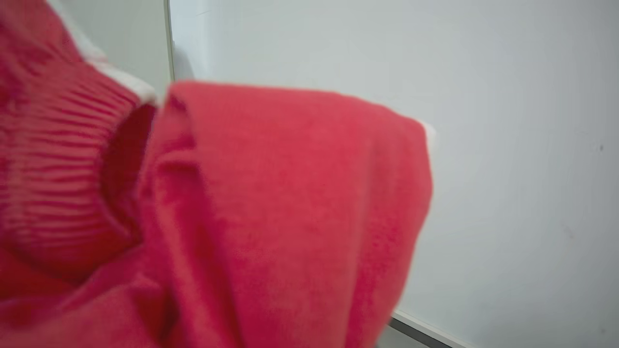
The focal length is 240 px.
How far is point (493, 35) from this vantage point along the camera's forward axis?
38.9cm

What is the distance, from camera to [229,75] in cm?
81.5

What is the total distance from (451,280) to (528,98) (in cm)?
41.8

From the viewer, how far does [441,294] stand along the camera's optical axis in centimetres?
59.5

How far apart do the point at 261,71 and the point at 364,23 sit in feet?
1.136

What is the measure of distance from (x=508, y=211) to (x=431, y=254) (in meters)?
0.194

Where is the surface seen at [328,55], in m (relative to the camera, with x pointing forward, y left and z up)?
(0.584, -0.049, 0.342)

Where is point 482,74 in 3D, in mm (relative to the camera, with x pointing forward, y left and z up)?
(416, -318, 215)

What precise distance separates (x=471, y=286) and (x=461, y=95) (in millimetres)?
430

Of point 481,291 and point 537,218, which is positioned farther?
point 481,291

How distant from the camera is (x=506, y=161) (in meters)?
0.434

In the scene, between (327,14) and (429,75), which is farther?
(327,14)

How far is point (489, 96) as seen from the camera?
0.420m

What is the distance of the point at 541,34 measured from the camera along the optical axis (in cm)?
35.2

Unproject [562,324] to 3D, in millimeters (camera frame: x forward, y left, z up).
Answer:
(450, -528, -274)

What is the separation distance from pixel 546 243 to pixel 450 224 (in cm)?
17.0

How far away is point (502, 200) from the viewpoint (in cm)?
45.6

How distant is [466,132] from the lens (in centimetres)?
45.9

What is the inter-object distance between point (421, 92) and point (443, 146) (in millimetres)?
122

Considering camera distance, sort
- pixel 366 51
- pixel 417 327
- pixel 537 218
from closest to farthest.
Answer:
pixel 537 218 → pixel 366 51 → pixel 417 327

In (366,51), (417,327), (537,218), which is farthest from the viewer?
(417,327)

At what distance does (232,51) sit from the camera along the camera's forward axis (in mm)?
772

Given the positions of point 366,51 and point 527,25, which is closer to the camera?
point 527,25
